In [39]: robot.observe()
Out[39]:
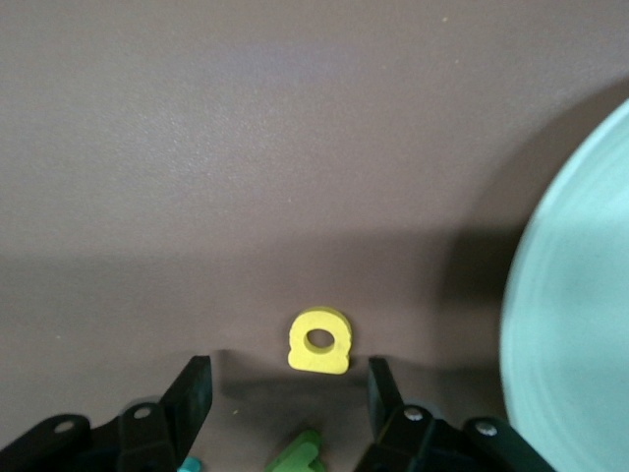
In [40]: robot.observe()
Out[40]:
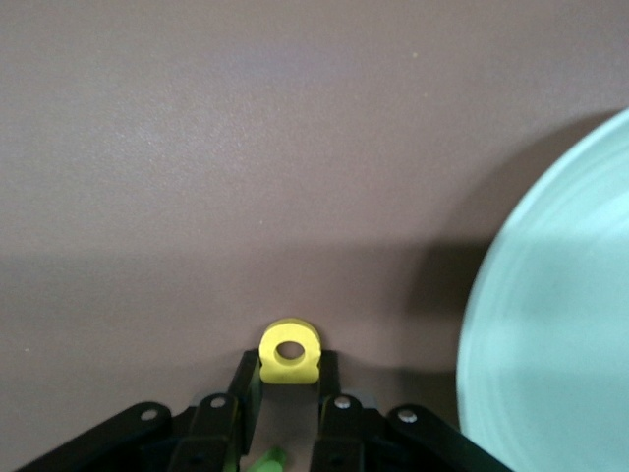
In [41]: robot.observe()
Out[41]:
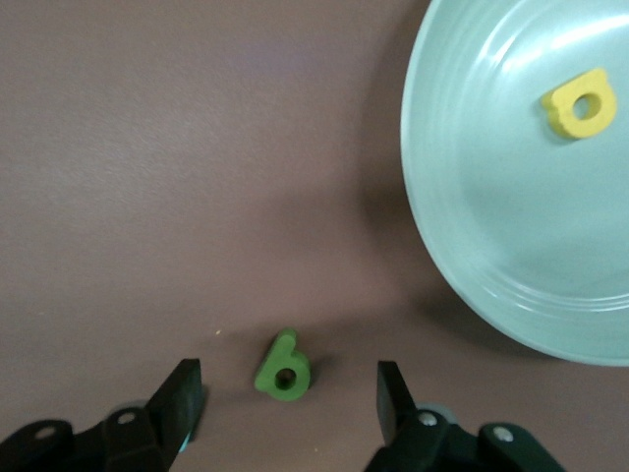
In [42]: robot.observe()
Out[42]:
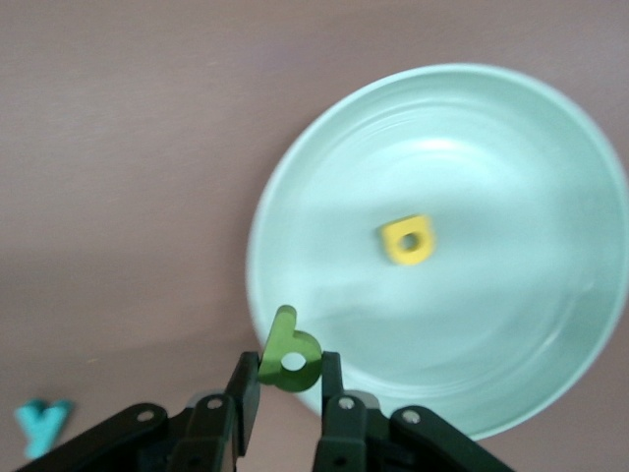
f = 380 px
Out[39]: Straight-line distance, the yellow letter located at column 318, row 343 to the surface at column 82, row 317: 10.5 cm.
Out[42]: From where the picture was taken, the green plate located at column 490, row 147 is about 20.1 cm away.
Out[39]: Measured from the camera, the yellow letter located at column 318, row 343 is 15.6 cm away.
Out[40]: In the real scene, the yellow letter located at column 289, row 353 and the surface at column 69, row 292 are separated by 9.9 cm, point to point.
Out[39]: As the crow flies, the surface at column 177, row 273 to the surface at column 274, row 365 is 5.6 cm.
